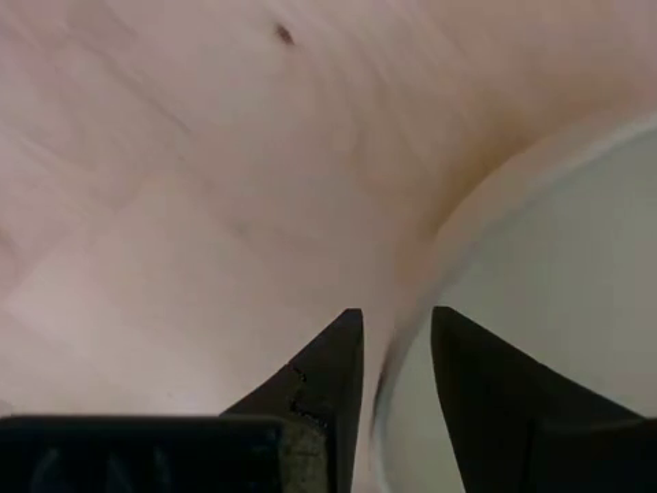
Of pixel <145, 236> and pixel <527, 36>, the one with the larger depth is pixel <145, 236>.
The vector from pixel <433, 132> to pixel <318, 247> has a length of five centimetres.
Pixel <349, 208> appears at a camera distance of fifteen centimetres.
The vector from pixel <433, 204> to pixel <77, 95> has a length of twelve centimetres.
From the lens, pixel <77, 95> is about fourteen centimetres away.
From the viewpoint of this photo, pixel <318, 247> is sixteen centimetres away.
